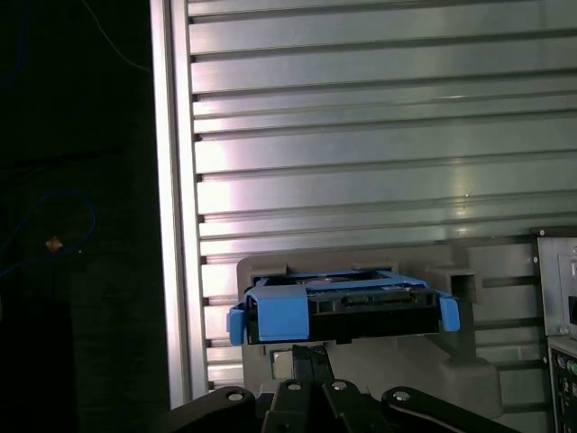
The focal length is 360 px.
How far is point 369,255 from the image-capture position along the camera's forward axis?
13.30 inches

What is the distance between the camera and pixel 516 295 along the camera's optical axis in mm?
338

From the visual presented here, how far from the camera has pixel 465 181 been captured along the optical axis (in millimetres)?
342

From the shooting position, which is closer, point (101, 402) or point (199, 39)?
point (199, 39)

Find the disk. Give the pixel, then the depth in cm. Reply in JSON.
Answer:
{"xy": [347, 301], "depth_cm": 18.8}

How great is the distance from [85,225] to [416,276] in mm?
1177

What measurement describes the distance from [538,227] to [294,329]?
0.277 m

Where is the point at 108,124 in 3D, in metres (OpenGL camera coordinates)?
(-0.613, 0.326, -1.205)

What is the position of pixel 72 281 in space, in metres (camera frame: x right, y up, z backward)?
(-0.725, -0.205, -1.184)

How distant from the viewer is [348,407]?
0.330ft

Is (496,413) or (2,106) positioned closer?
(496,413)

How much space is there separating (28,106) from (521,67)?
143.7cm

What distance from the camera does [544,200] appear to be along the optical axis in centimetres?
34.1

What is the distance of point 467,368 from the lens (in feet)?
0.641

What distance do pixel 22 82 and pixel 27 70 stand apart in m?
0.044

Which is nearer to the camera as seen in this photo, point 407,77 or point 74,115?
point 407,77

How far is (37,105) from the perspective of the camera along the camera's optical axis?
1.210 metres

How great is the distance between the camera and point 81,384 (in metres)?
1.170
